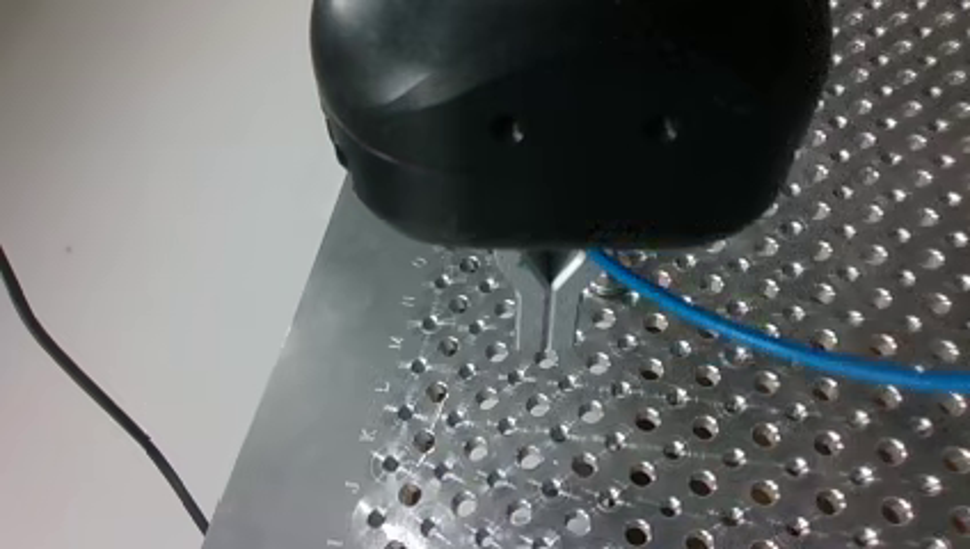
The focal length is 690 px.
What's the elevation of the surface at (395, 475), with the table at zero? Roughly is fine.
0 cm
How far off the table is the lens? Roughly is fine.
25 cm
